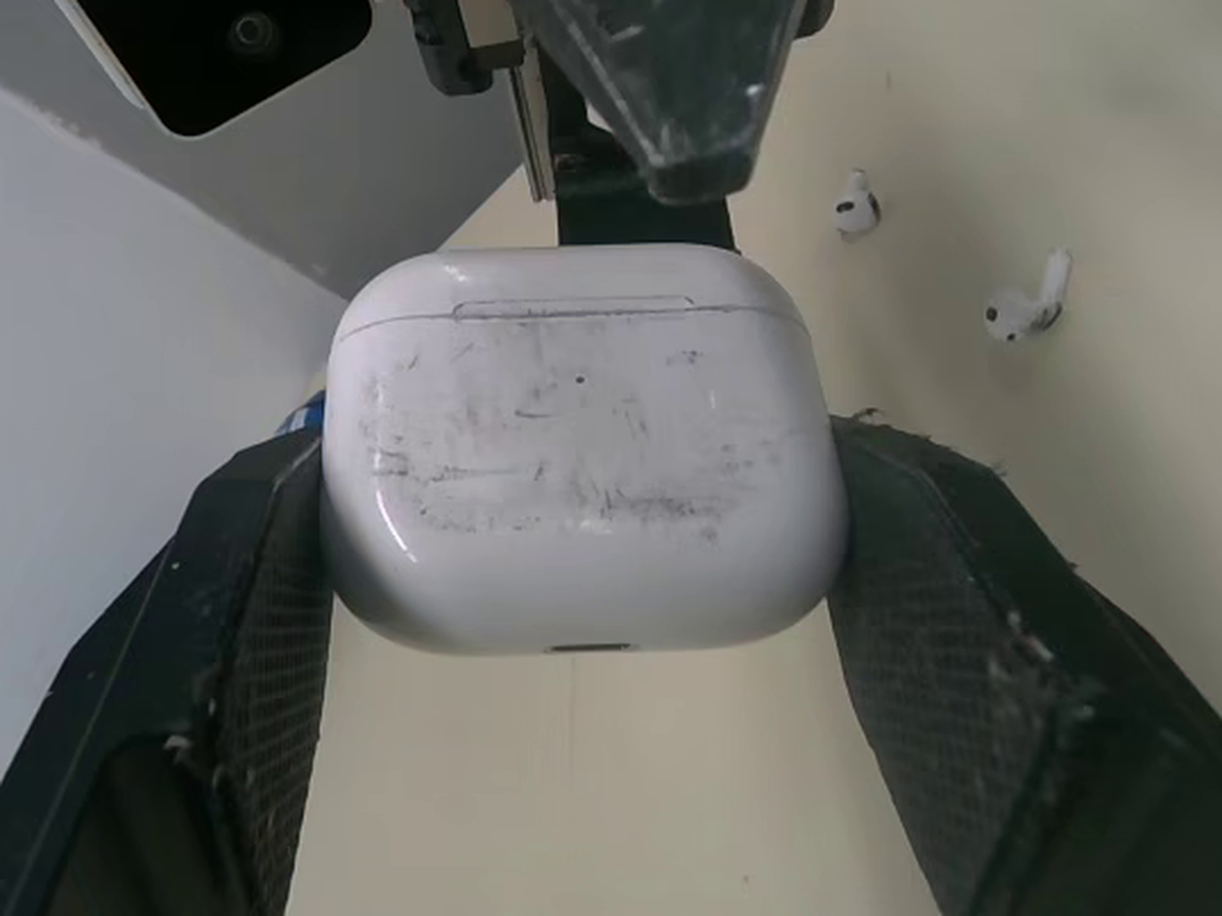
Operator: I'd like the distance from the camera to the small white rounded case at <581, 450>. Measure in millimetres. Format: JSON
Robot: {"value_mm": 84}
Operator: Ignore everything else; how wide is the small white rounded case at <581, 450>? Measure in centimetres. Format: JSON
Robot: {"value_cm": 5.0}
